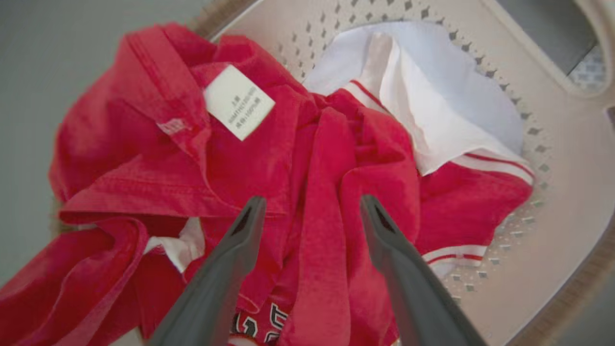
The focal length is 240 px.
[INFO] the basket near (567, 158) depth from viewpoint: 131mm
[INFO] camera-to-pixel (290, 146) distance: 144mm
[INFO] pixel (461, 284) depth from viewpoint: 150mm
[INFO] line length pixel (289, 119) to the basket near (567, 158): 167mm
